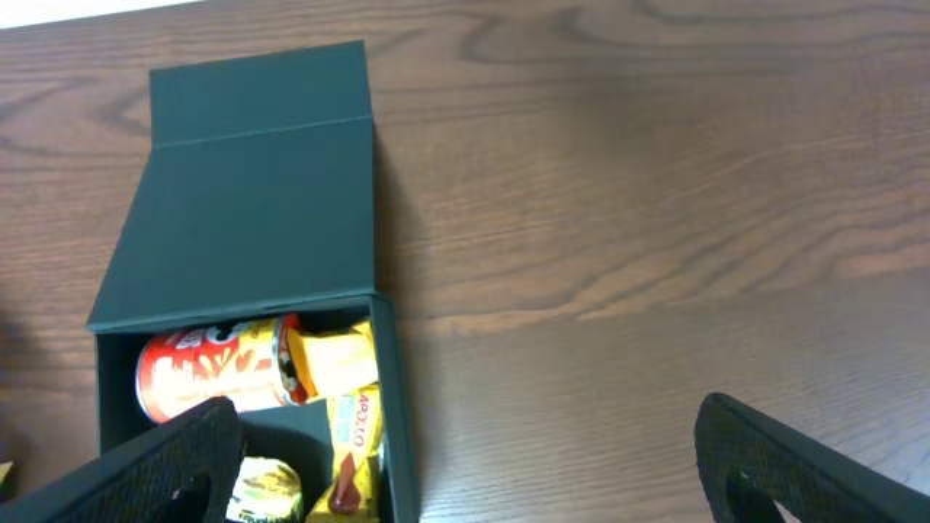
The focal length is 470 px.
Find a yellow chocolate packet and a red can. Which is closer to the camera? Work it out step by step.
Yellow chocolate packet: at (356, 443), depth ≈ 36.0 cm
Red can: at (201, 363), depth ≈ 32.7 cm
Depths: 32.7 < 36.0
Closer: red can
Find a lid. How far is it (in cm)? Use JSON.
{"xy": [247, 238], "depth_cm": 35.3}
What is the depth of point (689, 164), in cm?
41.8
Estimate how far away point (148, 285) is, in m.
0.336
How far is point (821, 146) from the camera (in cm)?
41.9
